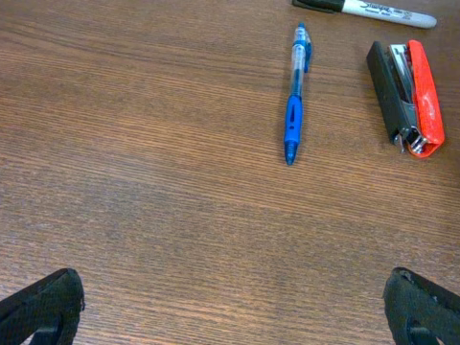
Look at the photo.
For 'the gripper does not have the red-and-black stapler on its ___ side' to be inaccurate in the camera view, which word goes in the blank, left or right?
Right
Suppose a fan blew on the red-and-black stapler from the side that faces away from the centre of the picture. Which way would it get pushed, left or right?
Left
